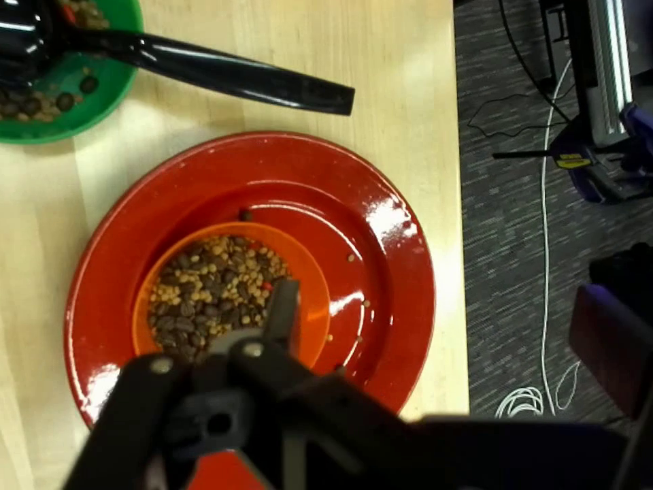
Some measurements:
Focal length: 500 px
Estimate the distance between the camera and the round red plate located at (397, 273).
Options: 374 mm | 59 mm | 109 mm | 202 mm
374 mm
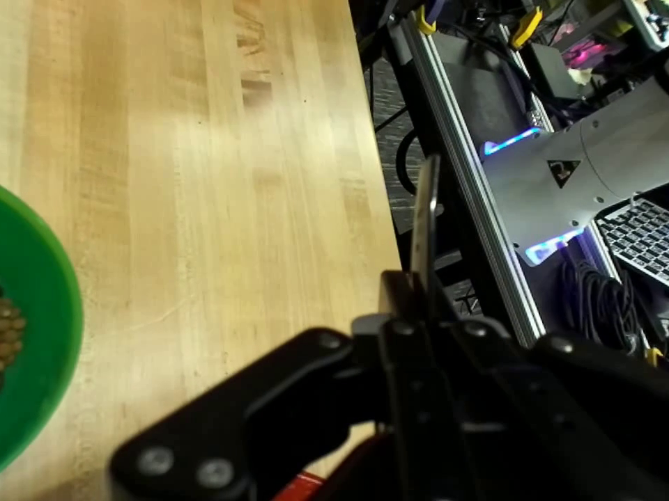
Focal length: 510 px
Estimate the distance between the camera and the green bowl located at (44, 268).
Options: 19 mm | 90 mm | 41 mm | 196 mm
196 mm
